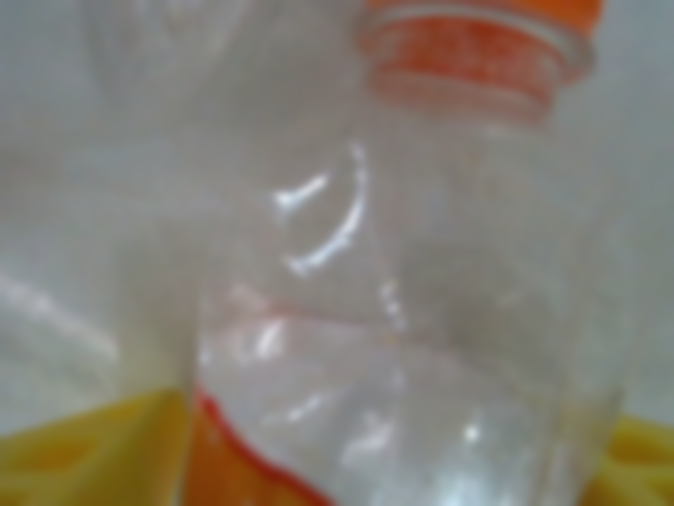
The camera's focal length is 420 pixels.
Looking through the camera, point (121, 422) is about 74 mm away.
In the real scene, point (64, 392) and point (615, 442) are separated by 112 mm, point to point.
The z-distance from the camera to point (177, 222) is 81 mm.
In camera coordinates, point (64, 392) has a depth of 93 mm.
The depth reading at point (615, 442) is 70 mm.
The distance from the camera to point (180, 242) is 83 mm.
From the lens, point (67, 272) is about 84 mm away.
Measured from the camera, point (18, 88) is 74 mm away.
